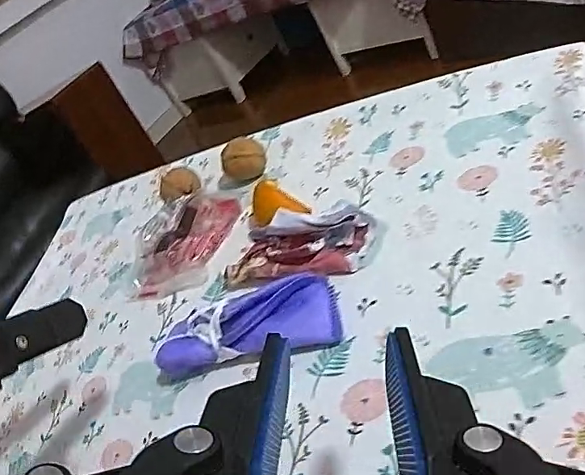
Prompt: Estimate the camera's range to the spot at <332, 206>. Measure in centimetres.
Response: 31.0 centimetres

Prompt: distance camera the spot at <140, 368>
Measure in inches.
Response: 11.2 inches

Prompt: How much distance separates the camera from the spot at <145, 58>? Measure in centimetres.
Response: 205.3 centimetres

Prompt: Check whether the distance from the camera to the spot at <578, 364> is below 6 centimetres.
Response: no

